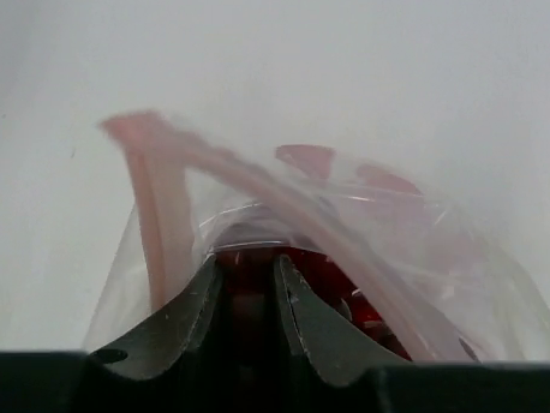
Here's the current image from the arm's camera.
Depth to the spot at (521, 133), please. Use a full sentence. -> From where the picture was taken, the spot at (521, 133) is about 13.2 inches away.
Depth to the spot at (106, 361), please. Use a full sentence. -> From where the picture was taken, the spot at (106, 361) is about 2.7 inches away.
Depth to the spot at (198, 102), please. Use a full sentence. -> From where the picture was taken, the spot at (198, 102) is about 15.2 inches away.
Depth to the spot at (339, 363), please. Use a full sentence. -> From where the picture was taken, the spot at (339, 363) is about 2.8 inches away.
Depth to the spot at (96, 84), please. Use a full sentence. -> From where the picture was taken, the spot at (96, 84) is about 16.2 inches away.
